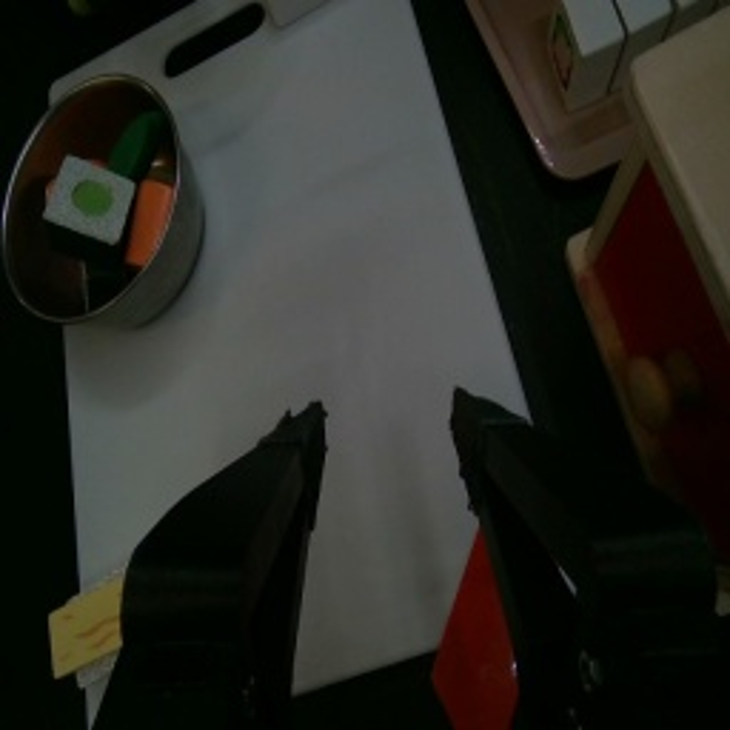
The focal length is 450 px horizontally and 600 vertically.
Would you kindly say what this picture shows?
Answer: It shows a dim view of a black gripper above a white cutting board, with a metal container of toy food on it and a tray and a red-fronted wooden box beside it.
Estimate how far from the lens the bowl located at x=112, y=198 is.
Answer: I'd estimate 25.8 cm.
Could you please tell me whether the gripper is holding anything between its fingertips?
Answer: No, the fingertips are empty.
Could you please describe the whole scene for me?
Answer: Two black gripper fingers reach over a white cutting board with a handle slot, lying on a dark surface. A round metal container on the board holds colourful toy food pieces, including a white block with a green circle, an orange piece and a green one. To the right are a pinkish tray with white blocks and a wooden box with a red front and a round knob, while a red object and a yellow piece sit near the bottom.
